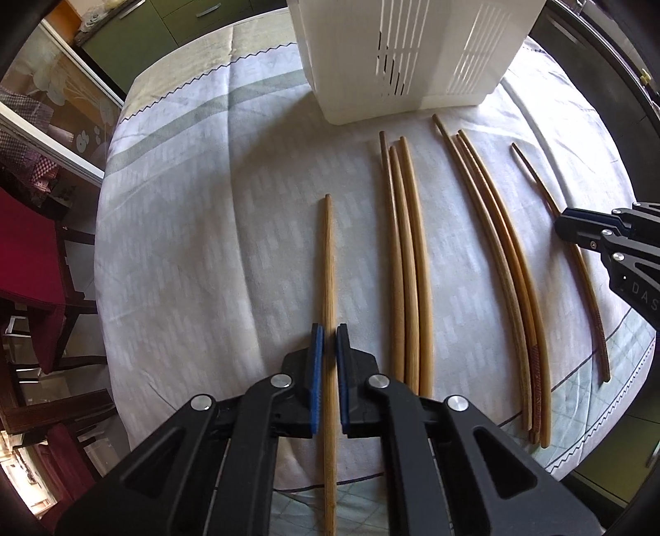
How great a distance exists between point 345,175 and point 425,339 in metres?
0.10

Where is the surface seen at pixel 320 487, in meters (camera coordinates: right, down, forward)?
(-0.004, 0.135, 0.115)

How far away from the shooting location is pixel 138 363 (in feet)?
0.44

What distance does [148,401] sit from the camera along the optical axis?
129 millimetres

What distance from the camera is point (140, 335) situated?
136 mm

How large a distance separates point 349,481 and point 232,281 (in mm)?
141

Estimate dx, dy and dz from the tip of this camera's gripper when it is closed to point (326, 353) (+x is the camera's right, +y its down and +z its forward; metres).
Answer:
(0.000, 0.008, -0.007)

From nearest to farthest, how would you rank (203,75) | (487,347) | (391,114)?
(487,347), (391,114), (203,75)

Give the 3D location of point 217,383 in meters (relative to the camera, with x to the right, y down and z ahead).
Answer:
(-0.065, 0.066, 0.129)

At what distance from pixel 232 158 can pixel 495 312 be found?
18.9cm

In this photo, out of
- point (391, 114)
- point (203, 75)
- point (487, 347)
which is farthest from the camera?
point (203, 75)

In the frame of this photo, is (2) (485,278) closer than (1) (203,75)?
Yes

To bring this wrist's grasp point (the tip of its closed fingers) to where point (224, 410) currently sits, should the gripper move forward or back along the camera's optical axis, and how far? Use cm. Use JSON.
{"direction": "back", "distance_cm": 6.7}

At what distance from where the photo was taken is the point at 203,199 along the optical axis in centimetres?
14.5

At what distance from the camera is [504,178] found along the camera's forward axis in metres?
0.13

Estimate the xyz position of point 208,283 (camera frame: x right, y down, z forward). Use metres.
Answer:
(-0.070, 0.008, 0.137)

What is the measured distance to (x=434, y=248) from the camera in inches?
5.13

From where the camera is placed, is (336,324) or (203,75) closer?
(336,324)

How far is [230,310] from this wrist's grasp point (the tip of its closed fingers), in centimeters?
5.6

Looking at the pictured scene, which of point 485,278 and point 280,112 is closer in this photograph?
point 485,278

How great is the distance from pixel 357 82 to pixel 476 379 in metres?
0.18

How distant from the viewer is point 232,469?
0.128ft

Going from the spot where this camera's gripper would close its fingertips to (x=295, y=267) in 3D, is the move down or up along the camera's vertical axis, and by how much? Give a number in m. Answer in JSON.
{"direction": "up", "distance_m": 0.036}

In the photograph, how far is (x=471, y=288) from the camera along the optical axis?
125mm

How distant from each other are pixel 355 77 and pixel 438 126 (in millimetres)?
70

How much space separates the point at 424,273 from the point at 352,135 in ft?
0.31

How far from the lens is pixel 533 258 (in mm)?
124
